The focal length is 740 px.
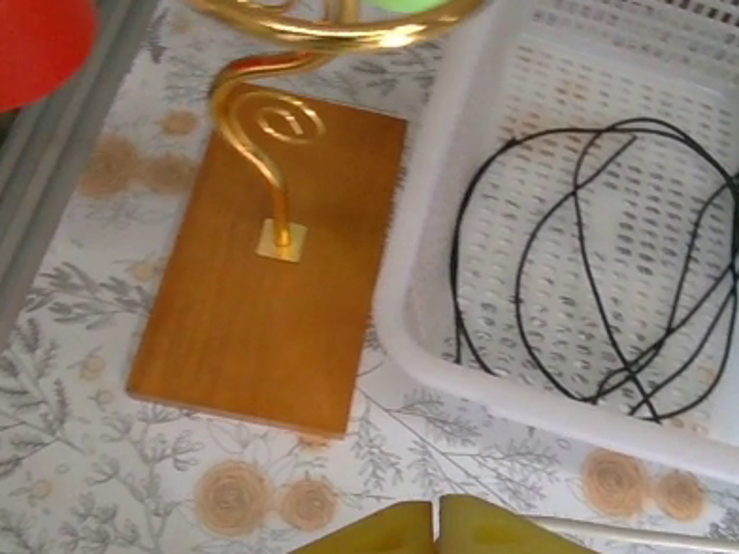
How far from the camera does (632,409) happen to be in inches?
16.83

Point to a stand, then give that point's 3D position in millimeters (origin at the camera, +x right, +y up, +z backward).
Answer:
(249, 306), at (-67, -17, -426)

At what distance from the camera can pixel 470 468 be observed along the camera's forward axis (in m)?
0.416

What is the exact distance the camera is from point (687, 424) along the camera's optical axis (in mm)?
432

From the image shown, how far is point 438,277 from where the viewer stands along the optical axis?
44.3cm

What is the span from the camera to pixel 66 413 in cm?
40.9

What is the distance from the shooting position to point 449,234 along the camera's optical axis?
0.458 meters

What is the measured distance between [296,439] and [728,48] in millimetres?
406

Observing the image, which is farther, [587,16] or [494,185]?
[587,16]

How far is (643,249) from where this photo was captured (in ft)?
1.564

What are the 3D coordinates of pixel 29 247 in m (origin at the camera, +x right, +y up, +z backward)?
(-0.198, 0.017, -0.443)

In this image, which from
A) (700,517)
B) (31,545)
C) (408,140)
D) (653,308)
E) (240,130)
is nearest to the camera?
(240,130)

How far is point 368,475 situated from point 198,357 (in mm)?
114

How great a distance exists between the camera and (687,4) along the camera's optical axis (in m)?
0.497

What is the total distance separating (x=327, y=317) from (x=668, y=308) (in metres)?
0.220

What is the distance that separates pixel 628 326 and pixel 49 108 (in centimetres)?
39.4

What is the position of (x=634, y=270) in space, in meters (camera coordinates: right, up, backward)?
(0.174, 0.004, -0.470)
